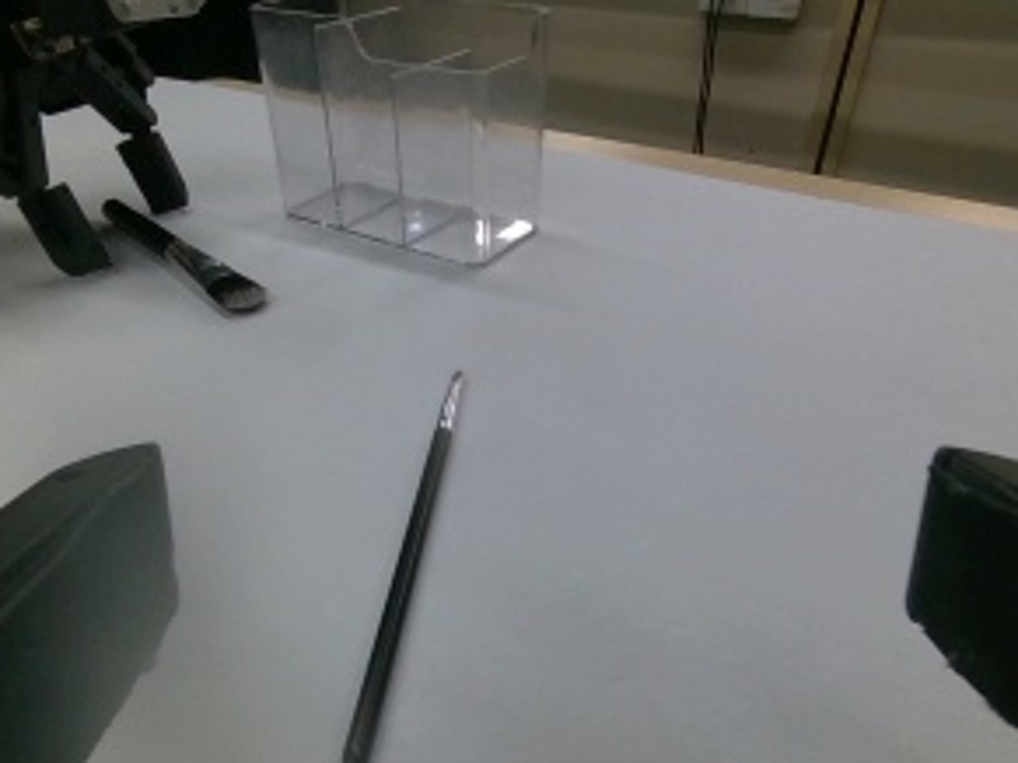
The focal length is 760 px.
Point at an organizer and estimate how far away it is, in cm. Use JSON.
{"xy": [404, 82], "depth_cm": 31.3}
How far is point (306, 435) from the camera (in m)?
0.252
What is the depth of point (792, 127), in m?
1.408
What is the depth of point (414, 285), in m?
0.336
